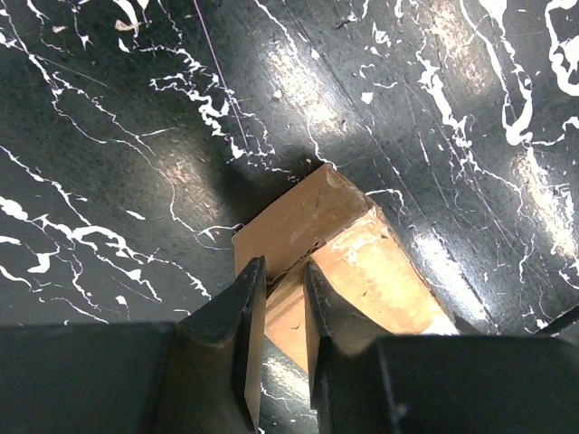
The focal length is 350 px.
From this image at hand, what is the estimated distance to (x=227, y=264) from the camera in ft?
0.723

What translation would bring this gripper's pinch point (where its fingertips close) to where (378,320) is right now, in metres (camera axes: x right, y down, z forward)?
(0.043, 0.027, 0.014)

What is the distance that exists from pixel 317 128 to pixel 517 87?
0.398 ft

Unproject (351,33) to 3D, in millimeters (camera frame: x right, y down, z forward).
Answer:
(31, -95, 177)

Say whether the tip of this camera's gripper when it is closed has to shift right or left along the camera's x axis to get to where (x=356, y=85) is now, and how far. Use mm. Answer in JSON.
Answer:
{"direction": "right", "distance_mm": 37}

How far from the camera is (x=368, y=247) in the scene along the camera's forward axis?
146 millimetres

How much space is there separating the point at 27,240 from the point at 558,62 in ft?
1.040

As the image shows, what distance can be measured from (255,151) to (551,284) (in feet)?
0.845

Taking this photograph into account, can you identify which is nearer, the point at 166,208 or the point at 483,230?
the point at 166,208

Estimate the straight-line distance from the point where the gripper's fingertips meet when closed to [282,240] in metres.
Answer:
0.019

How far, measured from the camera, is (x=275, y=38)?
0.172 metres

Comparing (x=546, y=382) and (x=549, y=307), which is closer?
(x=546, y=382)

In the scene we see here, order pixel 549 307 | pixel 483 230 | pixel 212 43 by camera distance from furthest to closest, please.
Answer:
pixel 549 307 → pixel 483 230 → pixel 212 43

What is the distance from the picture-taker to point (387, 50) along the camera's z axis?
0.183 meters

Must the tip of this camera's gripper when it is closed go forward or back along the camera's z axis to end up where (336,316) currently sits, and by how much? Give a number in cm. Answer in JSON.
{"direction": "back", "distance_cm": 6.4}

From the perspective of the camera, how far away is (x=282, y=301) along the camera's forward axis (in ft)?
0.488

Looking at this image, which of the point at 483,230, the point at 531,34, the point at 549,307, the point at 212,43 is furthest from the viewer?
the point at 549,307

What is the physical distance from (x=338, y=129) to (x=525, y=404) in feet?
0.588

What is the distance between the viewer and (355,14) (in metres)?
0.173

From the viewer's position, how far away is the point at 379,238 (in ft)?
0.478

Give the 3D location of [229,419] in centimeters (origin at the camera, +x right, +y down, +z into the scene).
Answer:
(-1.2, 4.0, 6.9)

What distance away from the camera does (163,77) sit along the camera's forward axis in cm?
17.1

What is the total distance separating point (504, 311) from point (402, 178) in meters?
0.158

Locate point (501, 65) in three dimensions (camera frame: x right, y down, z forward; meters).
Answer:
(0.119, -0.087, 0.196)

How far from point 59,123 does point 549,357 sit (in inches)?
8.06

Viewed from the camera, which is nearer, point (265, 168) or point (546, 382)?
point (546, 382)

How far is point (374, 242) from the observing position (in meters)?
0.146
